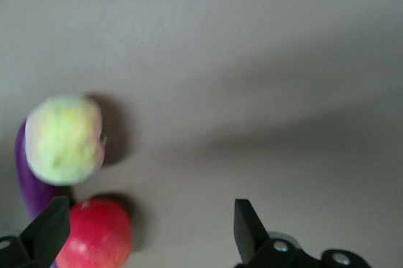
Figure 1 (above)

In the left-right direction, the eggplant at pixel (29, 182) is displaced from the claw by 13 cm to the left.
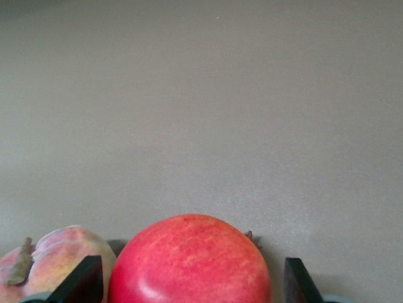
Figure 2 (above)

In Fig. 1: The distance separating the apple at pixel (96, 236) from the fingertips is 13 cm.
